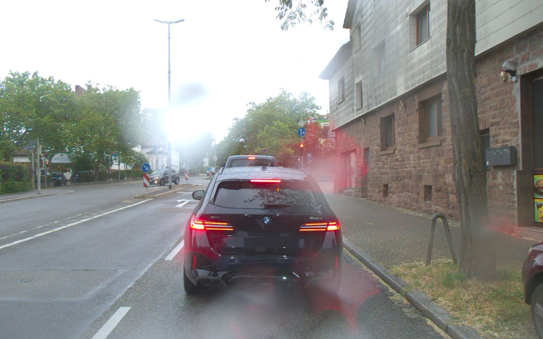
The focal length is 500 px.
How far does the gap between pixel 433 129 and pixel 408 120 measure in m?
1.27

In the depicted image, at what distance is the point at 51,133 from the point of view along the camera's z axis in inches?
2192

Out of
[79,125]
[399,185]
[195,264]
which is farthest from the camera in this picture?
[79,125]

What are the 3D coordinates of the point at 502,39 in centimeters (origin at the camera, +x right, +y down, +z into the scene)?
(465, -250, 1017)

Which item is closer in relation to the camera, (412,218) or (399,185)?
(412,218)

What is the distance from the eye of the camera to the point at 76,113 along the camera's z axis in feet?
181

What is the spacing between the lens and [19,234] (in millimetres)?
10983

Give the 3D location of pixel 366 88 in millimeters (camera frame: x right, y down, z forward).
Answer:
(3816, -3097, 20201)

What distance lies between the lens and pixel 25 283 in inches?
257

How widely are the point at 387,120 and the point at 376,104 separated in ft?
2.52

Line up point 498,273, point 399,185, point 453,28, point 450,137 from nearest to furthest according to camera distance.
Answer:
point 498,273 < point 453,28 < point 450,137 < point 399,185

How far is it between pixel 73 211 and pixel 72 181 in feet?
138

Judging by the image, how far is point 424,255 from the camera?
799cm

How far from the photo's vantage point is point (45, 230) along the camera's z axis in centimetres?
1179

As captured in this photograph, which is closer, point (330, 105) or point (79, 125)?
point (330, 105)

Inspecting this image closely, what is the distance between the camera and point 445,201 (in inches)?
522

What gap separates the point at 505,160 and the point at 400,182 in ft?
21.3

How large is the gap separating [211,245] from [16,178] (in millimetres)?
30812

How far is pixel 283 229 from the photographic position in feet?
17.4

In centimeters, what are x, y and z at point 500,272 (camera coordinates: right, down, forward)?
(261, 111, 576)

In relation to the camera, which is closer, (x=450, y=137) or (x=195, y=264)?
(x=195, y=264)

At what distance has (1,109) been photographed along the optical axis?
162 feet

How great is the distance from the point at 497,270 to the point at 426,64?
31.1 feet
